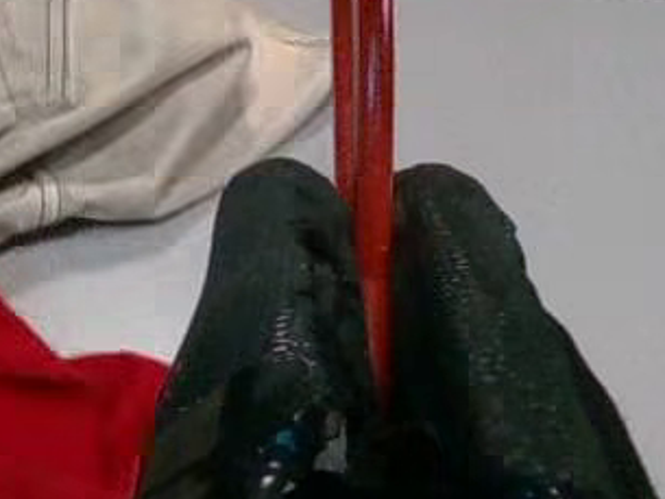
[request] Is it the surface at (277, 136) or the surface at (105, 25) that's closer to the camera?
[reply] surface at (105, 25)
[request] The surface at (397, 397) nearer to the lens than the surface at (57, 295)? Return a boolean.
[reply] True
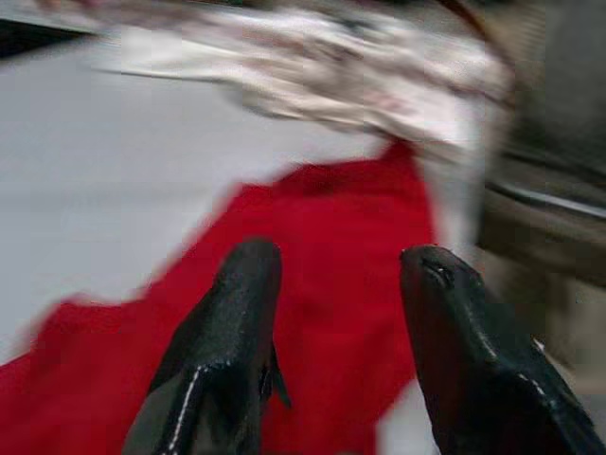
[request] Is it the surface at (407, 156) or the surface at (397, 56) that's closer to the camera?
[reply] surface at (407, 156)
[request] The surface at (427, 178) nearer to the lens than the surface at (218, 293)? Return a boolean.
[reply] False
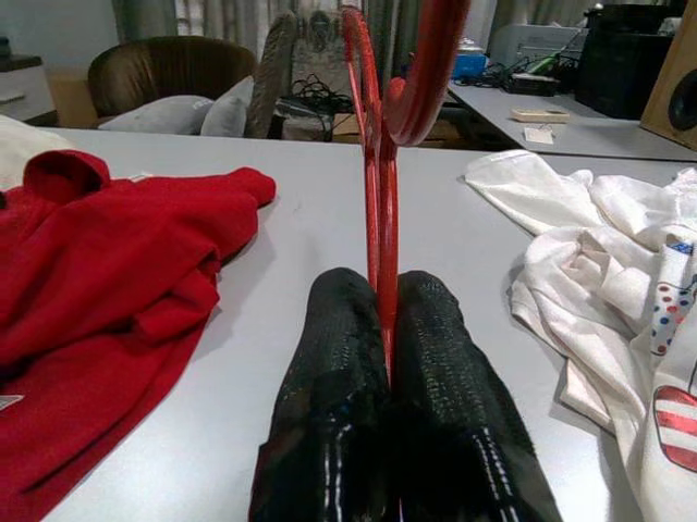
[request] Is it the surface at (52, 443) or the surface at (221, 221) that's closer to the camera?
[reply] surface at (52, 443)
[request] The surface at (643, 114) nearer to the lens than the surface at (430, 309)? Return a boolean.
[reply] False
